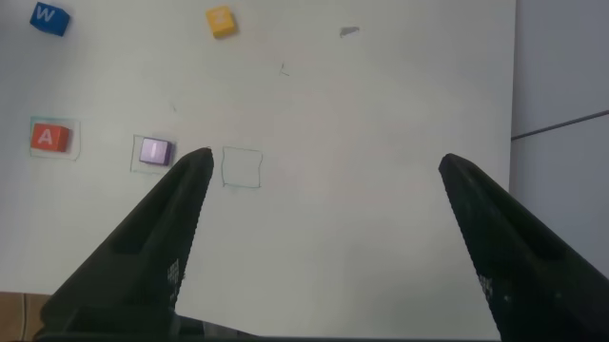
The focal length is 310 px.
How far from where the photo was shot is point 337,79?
1.340 feet

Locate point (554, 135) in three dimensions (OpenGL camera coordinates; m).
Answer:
(0.313, 0.049, -0.380)

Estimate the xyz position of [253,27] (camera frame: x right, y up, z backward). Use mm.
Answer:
(-64, 194, -404)

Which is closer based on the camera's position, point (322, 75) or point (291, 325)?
point (291, 325)

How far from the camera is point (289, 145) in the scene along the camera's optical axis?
0.396 metres

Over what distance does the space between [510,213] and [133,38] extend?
0.446 meters

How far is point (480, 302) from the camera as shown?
0.398 metres

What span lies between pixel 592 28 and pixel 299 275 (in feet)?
1.429

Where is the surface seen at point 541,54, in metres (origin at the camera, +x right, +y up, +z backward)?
(0.314, 0.157, -0.400)

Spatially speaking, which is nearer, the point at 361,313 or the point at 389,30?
the point at 361,313

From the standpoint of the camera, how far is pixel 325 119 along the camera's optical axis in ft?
1.322

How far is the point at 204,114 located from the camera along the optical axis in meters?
0.390

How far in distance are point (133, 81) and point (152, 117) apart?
52 millimetres

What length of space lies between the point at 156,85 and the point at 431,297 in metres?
0.442

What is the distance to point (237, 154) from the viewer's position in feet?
1.280

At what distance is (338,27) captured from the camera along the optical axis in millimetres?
414

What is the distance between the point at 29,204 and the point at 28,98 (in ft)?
0.427

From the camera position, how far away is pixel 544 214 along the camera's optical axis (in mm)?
388

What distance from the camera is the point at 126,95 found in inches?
15.10

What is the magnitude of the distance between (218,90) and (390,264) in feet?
1.026

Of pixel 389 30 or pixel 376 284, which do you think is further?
pixel 389 30
